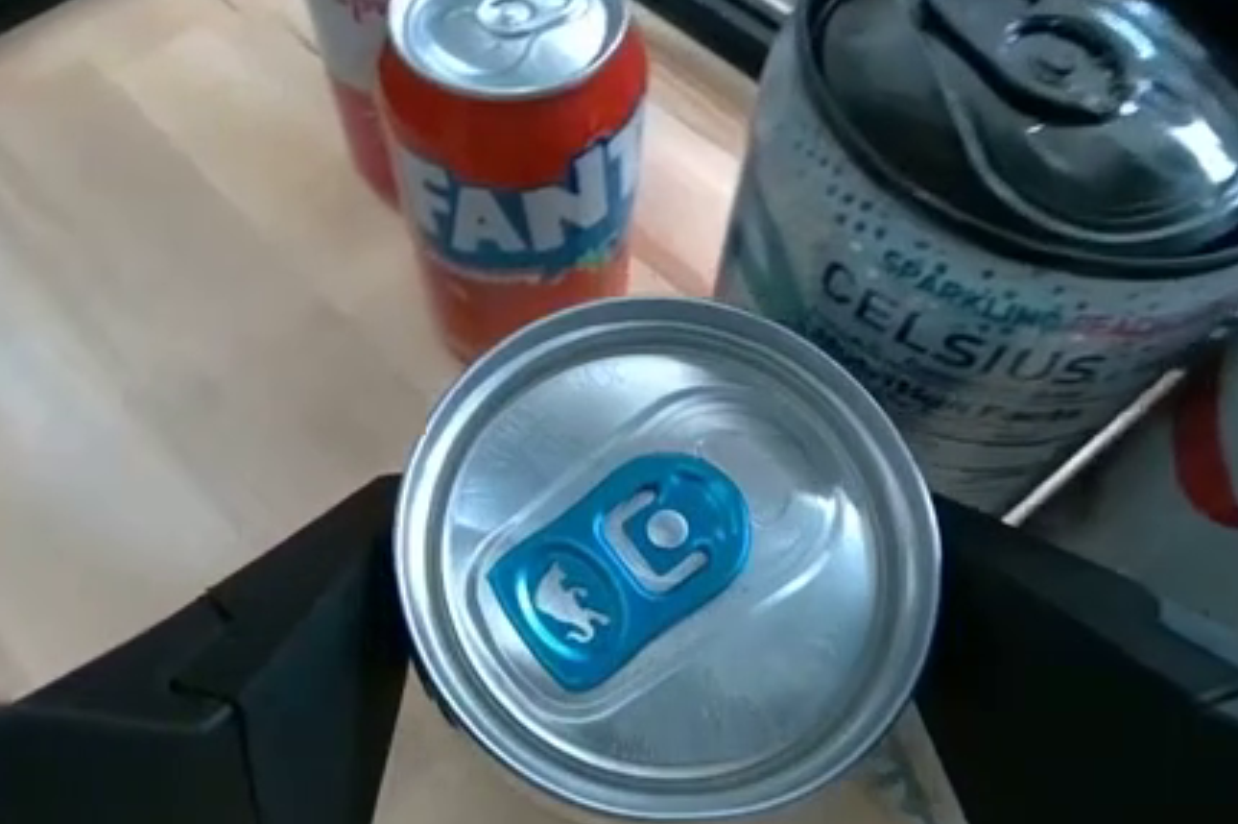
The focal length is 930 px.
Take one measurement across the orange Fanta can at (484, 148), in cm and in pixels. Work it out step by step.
Real size ≈ 6.1 cm
Opposite edges: (395, 166), (643, 117)
Size in pixels = √((643 - 395)² + (166 - 117)²) = 253 px
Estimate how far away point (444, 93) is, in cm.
20.3
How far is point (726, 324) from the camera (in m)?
0.101
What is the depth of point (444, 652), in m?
0.086
